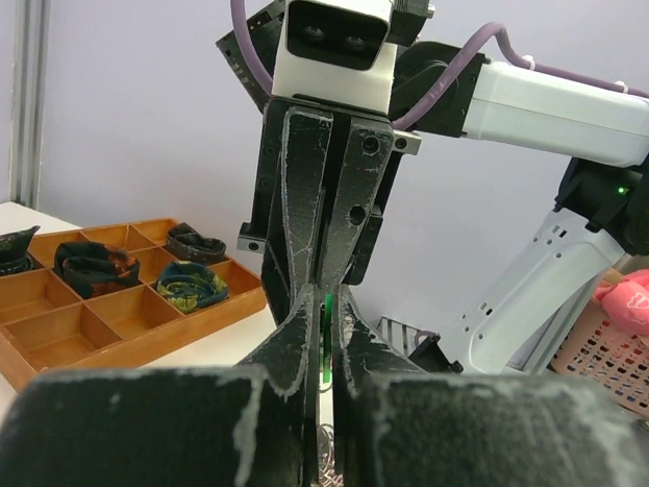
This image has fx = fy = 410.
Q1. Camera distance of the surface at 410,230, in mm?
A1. 712 millimetres

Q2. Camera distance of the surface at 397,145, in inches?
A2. 8.2 inches

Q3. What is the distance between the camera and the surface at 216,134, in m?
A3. 0.705 metres

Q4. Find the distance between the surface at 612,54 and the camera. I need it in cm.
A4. 57.7 centimetres

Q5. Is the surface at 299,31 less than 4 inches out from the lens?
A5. No

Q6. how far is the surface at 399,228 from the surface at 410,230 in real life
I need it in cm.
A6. 2.0 centimetres

